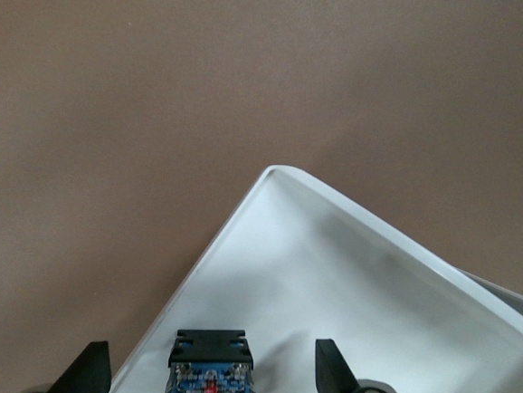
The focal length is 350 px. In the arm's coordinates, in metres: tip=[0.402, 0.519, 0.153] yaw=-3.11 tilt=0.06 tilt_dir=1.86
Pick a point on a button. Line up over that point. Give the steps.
Button: at (211, 385)
Spot straight below the gripper: (212, 346)
Gap right in the picture ≈ 0.000 m
Gap up in the picture ≈ -0.004 m
Picture right, in the arm's axes = (cos(yaw), sin(yaw)) = (cos(-3.11), sin(-3.11)) = (-1.000, -0.032)
Picture up, in the arm's axes = (-sin(yaw), cos(yaw)) = (0.032, -1.000)
Move = gap right · picture right + gap up · picture up = 0.000 · (-1.000, -0.032) + (-0.004) · (0.032, -1.000) = (0.000, 0.004) m
Target = tip + move = (0.402, 0.519) + (0.000, 0.004) = (0.402, 0.523) m
Distance to move = √(0.000² + 0.004²) = 0.004 m
Lined up before moving (within 0.02 m)? 0.004 < 0.02, so yes
